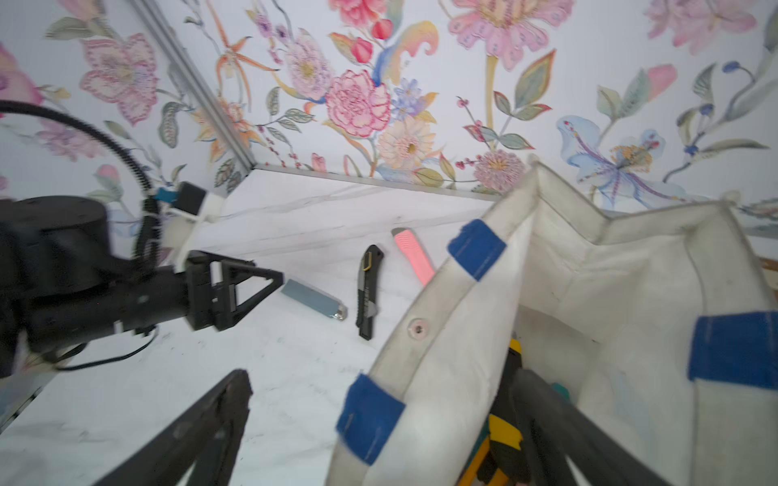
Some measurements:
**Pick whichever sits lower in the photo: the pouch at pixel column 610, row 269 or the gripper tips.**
the gripper tips

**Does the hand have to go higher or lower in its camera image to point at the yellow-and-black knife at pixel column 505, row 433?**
down

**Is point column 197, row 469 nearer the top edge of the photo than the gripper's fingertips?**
no

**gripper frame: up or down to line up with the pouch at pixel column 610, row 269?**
down

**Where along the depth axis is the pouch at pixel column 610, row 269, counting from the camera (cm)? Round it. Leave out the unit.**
22

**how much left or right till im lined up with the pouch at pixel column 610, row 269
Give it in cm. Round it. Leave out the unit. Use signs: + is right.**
19

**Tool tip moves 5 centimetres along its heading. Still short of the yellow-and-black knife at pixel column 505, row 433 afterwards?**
yes

